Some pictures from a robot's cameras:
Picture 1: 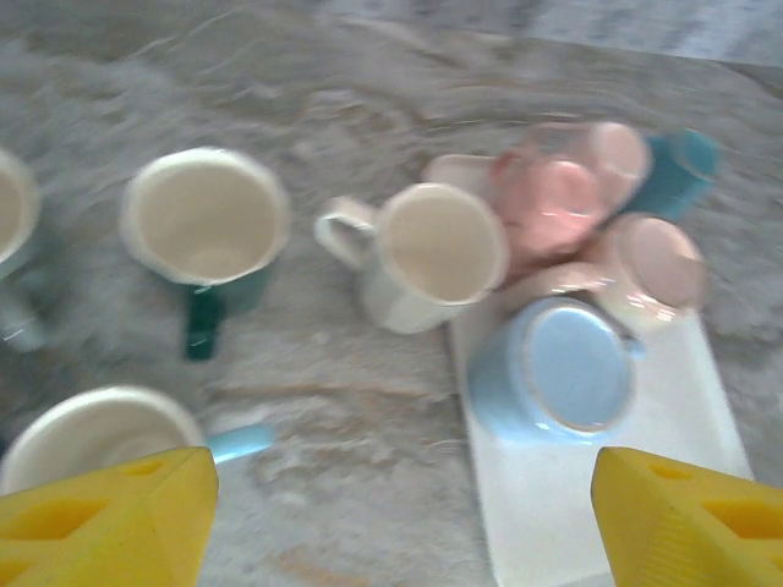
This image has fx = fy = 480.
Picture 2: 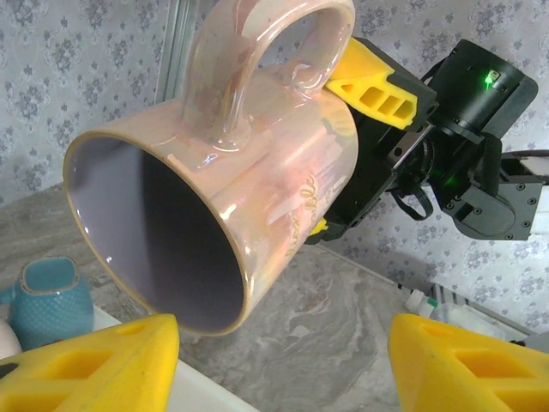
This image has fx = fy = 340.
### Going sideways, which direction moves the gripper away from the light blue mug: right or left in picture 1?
left

